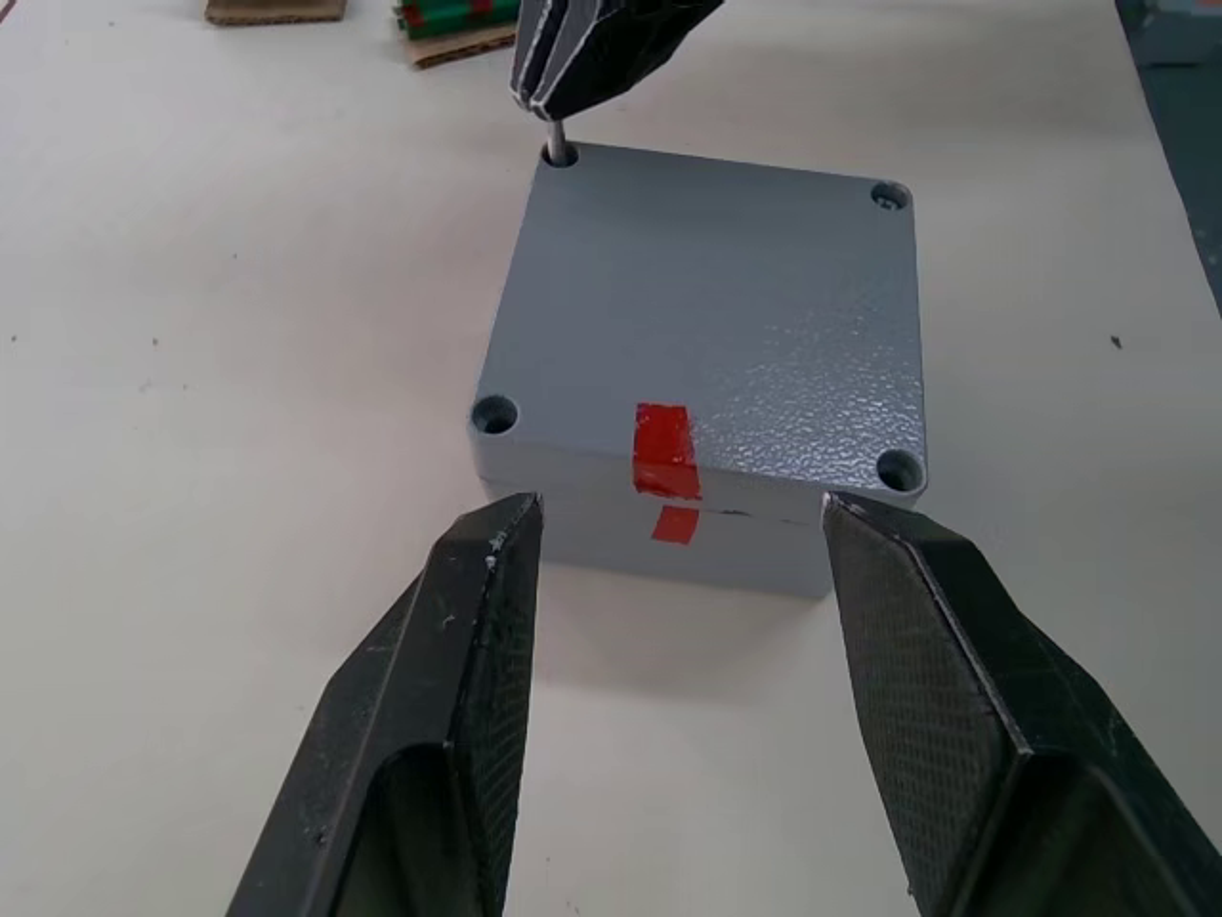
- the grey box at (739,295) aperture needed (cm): 7.4
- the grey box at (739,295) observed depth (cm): 13.6
